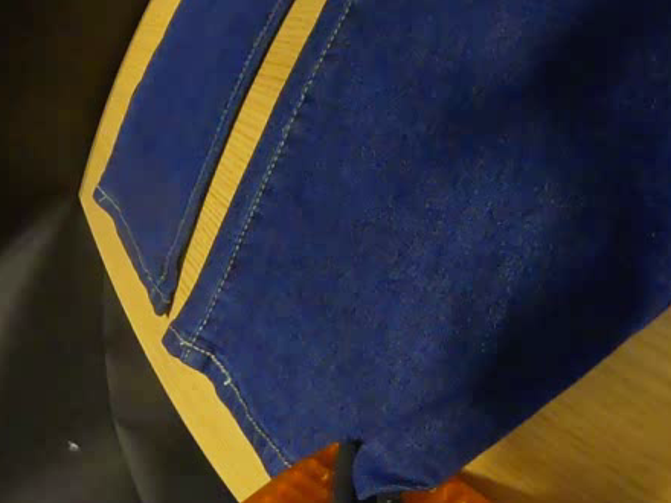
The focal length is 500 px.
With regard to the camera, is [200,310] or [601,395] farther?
[200,310]

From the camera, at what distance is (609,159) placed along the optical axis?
9.7 centimetres

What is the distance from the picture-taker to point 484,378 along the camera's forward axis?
0.120m

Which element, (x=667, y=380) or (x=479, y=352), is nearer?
(x=667, y=380)

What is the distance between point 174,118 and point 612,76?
0.877ft

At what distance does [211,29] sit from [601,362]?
11.28 inches

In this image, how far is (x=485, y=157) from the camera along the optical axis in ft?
0.403

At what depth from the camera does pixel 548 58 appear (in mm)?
107

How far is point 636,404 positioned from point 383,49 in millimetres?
144

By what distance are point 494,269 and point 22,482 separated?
46.0 centimetres

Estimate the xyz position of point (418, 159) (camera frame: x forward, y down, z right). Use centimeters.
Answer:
(14.1, -3.1, 2.5)

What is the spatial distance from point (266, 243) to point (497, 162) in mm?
107

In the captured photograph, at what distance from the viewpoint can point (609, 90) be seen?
0.096m

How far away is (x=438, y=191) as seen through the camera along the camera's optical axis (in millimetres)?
135

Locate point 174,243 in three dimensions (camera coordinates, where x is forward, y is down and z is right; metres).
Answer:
(0.281, -0.005, -0.097)

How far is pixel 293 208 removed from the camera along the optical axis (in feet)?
0.605

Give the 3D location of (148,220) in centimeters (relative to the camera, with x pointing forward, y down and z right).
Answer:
(31.6, -2.3, -12.8)

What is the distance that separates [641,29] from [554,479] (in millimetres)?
129

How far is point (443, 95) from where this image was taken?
0.134 metres

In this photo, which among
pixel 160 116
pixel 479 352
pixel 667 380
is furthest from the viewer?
pixel 160 116

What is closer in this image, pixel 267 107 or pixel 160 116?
pixel 267 107

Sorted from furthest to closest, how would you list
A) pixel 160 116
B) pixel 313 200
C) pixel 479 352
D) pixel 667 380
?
pixel 160 116 → pixel 313 200 → pixel 479 352 → pixel 667 380

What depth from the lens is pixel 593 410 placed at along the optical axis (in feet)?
0.324
